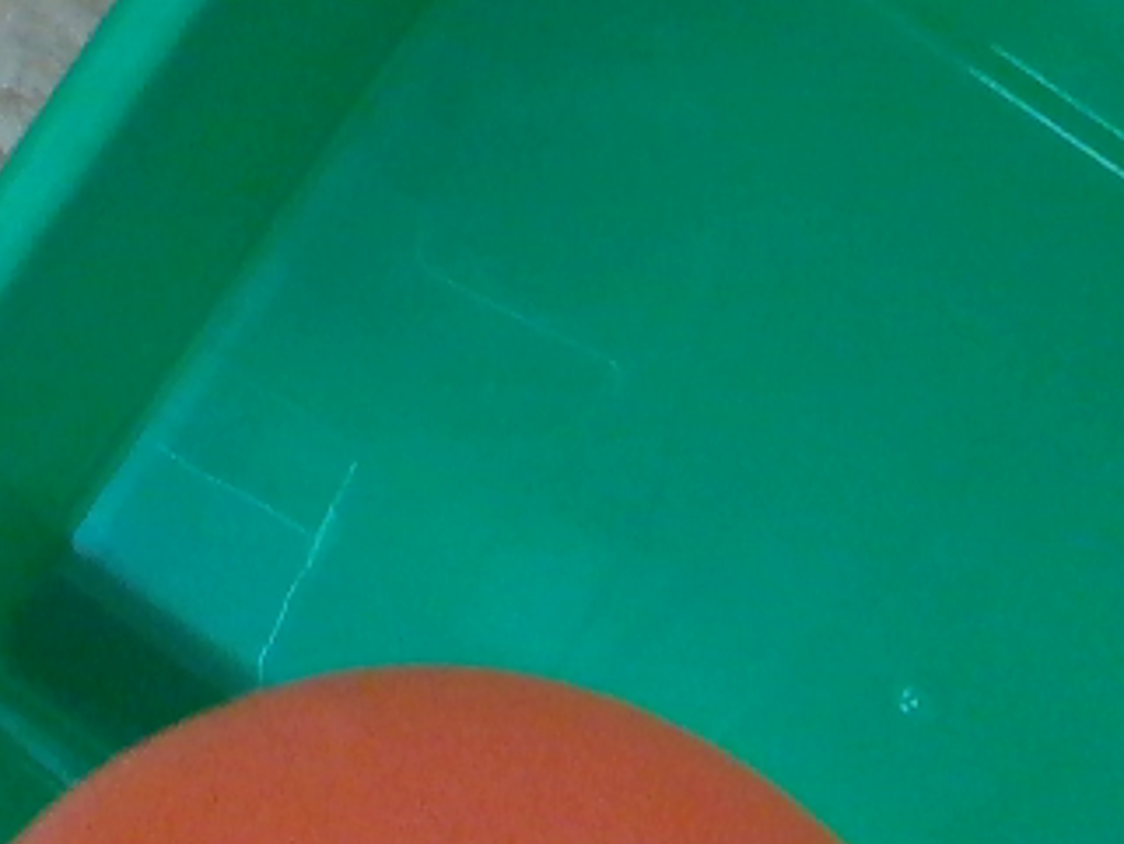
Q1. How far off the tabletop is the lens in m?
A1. About 0.460 m.

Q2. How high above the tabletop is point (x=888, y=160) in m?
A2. About 0.000 m.

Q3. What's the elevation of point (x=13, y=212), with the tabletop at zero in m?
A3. About 0.139 m.

